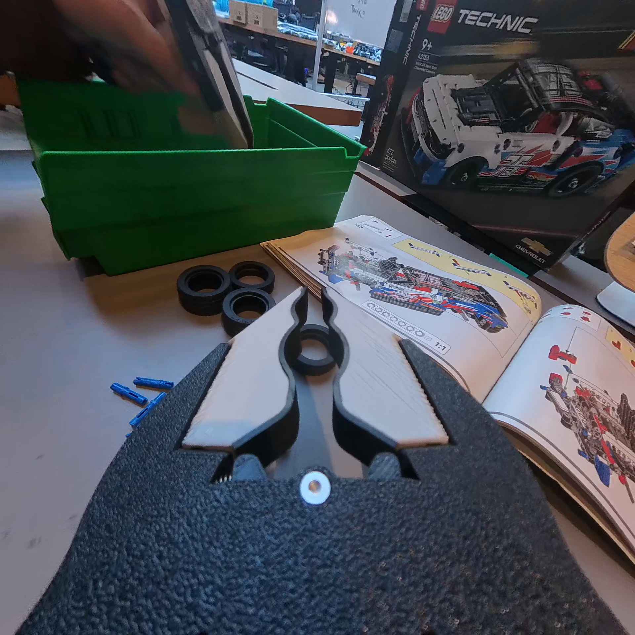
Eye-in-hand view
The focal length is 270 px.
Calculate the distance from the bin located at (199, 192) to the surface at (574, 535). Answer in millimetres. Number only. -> 355
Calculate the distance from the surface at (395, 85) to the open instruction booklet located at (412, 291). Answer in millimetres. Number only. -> 474
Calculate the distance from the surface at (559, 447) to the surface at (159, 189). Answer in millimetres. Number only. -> 323
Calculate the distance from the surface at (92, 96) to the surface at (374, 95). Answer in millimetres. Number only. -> 476
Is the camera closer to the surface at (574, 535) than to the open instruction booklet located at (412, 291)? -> Yes.
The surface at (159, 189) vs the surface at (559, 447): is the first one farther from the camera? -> Yes.
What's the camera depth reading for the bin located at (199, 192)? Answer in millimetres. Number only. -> 224
